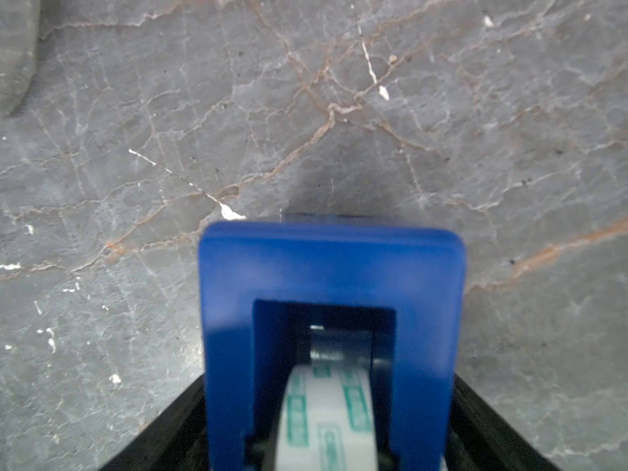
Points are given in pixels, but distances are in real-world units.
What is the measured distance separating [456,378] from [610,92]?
123 millimetres

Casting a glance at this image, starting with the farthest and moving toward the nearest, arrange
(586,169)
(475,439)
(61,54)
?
(61,54)
(586,169)
(475,439)

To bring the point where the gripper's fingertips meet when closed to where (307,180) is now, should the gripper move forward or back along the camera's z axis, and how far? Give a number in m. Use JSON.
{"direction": "forward", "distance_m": 0.025}

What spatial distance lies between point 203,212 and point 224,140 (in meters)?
0.033

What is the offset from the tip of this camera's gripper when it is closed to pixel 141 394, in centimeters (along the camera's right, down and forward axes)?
(-9.4, 2.6, 4.6)

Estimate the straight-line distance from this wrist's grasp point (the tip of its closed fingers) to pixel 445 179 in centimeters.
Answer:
9.1

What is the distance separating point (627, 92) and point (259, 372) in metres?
0.165

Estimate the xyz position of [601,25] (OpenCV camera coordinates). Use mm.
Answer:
(114, -78, 98)

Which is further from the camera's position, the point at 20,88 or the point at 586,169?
the point at 20,88

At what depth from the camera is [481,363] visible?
11.5cm

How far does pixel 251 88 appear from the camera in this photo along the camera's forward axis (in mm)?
120

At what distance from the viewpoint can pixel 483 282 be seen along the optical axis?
0.112 m

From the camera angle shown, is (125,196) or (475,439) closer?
(475,439)

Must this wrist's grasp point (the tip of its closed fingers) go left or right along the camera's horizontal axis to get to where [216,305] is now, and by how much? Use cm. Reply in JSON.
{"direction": "left", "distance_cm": 2.7}

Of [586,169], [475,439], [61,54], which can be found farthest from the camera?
[61,54]

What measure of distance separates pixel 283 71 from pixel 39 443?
0.736 feet

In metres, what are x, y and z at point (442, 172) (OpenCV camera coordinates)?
(0.056, -0.026, 0.111)

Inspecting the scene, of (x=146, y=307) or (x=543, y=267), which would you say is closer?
(x=543, y=267)

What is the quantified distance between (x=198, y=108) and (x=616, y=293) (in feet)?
0.649

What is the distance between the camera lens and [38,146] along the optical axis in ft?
0.453

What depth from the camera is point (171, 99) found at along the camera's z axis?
0.126 m

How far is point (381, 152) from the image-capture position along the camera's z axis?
0.114 meters

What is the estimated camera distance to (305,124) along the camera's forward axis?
0.387ft

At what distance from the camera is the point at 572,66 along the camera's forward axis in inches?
3.96

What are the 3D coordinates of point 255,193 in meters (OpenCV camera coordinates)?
(-0.027, -0.018, 0.124)

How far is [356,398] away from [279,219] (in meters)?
0.082

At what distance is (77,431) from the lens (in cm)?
14.9
